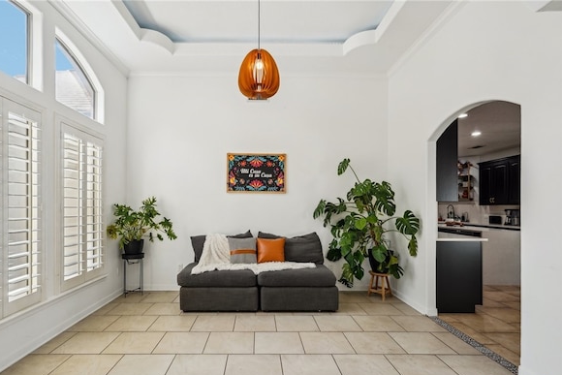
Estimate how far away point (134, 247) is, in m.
4.230
